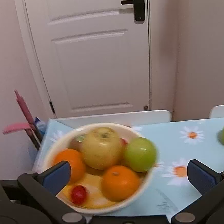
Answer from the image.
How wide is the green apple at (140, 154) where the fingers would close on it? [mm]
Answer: The green apple at (140, 154): about 53mm.
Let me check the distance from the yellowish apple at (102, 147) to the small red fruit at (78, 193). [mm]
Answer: That's roughly 83mm.
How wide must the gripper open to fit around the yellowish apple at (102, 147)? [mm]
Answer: Maybe 71mm.
